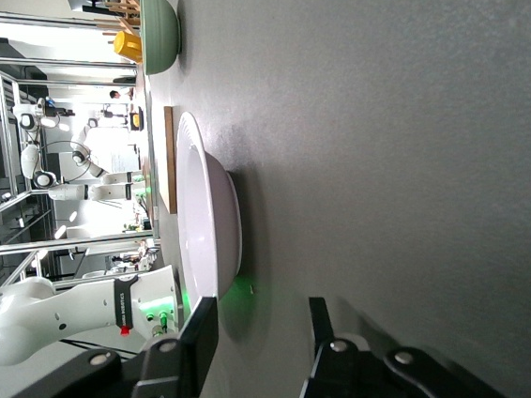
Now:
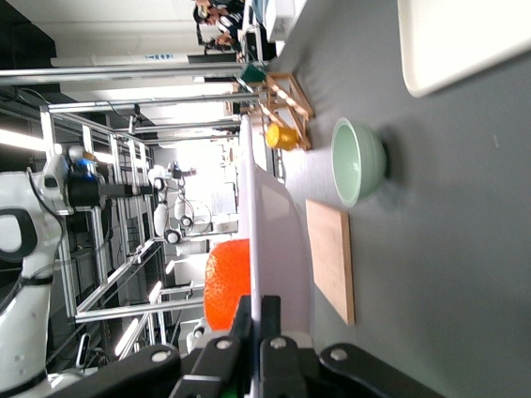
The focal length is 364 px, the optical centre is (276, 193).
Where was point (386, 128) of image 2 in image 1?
out of view
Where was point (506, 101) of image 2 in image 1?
out of view
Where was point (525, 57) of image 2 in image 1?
out of view
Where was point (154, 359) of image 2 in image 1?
on the gripper
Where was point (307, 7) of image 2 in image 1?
out of view
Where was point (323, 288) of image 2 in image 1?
[162, 194]
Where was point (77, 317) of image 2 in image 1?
out of view
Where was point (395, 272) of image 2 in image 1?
hidden
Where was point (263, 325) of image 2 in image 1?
on the gripper
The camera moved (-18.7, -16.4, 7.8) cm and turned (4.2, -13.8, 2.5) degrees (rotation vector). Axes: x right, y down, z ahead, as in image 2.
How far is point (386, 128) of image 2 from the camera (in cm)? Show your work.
Match in image 1: out of view, so can't triangulate
Estimated depth ≈ 53.8 cm
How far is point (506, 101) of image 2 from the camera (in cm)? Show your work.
Match in image 1: out of view, so can't triangulate
Estimated depth ≈ 31.1 cm
